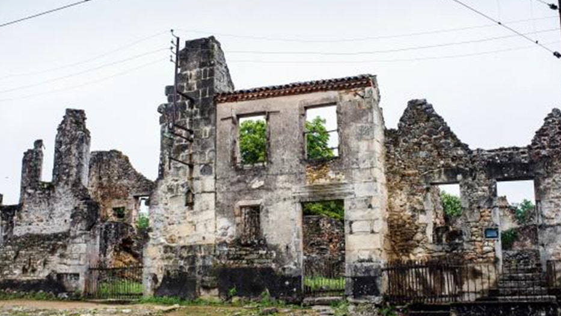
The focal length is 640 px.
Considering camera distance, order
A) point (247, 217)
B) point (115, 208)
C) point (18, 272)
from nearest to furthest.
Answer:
point (247, 217) → point (18, 272) → point (115, 208)

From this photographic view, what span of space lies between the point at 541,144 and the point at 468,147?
94.7 inches

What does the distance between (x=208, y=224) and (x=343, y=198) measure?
179 inches

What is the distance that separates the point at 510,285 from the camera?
19013 mm

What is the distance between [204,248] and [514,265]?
15381mm

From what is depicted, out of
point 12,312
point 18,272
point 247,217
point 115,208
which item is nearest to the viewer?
point 12,312

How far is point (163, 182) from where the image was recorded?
21838 millimetres

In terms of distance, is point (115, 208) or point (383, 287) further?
point (115, 208)

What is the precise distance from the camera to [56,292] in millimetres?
23770

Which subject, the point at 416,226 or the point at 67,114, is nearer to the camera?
the point at 416,226

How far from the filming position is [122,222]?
101 ft

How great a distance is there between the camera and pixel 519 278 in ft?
64.0

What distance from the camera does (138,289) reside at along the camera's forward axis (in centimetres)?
2315

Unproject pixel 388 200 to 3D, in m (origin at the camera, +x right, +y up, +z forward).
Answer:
(3.52, -1.37, 20.82)

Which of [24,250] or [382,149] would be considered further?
[24,250]

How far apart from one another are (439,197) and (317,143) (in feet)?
46.3

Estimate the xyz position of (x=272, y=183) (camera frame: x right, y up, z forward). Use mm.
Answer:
(-270, -806, 20375)

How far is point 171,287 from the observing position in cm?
2084

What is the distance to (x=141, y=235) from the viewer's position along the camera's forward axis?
31786 mm

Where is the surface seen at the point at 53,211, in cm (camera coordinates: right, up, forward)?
(-897, -211, 2512)

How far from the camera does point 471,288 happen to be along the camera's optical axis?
750 inches

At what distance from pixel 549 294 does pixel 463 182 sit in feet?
14.8

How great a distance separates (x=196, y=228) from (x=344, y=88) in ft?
21.7
